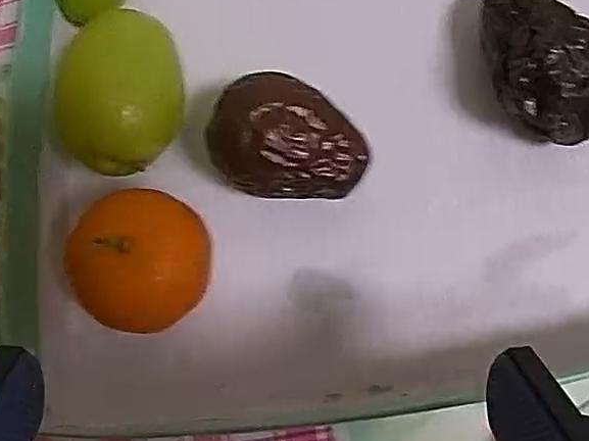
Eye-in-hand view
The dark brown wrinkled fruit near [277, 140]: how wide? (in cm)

4.3 centimetres

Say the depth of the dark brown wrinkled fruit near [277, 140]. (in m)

0.160 metres

